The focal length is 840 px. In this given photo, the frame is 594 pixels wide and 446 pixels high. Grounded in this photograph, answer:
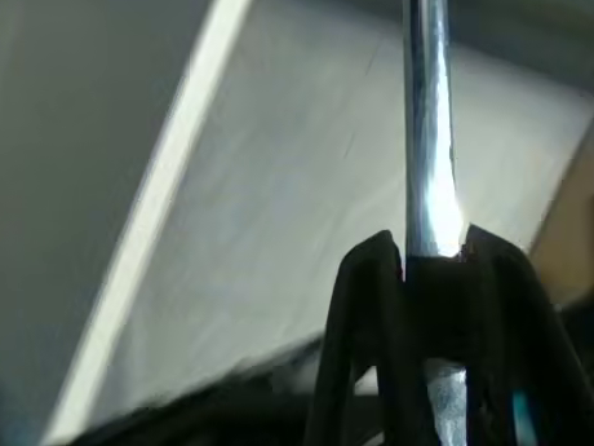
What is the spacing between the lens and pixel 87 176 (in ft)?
1.310

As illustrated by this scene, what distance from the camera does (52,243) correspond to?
0.407 m

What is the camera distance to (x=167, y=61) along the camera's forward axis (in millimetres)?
384

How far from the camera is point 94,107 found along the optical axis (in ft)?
1.328

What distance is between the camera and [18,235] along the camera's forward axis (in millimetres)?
422

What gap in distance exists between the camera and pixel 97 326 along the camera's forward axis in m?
0.383
